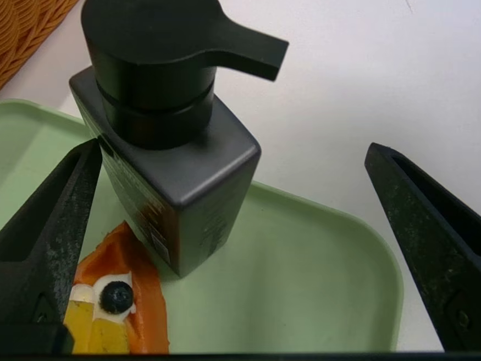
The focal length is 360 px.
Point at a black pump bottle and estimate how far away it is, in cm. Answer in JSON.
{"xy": [180, 174], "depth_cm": 9.6}
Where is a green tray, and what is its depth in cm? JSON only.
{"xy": [294, 273], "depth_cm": 18.7}
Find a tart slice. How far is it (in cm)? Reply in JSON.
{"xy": [130, 294], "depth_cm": 14.0}
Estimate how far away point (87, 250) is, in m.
0.192
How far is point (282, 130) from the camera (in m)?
0.227
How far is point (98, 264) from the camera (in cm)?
15.2
